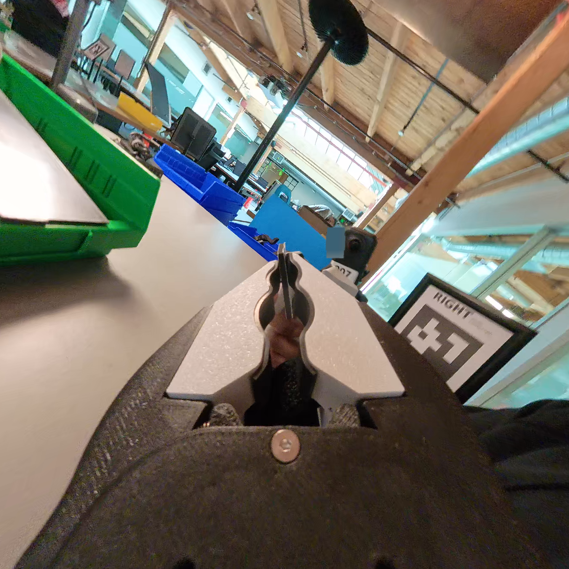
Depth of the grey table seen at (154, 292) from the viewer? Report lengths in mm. 265
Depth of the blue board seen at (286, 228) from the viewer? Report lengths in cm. 91.7
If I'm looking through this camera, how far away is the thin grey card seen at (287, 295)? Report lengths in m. 0.139
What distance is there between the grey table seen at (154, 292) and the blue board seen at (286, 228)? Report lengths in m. 0.706
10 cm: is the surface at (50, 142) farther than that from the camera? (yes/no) Yes
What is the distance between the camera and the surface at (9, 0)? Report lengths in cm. 205.0
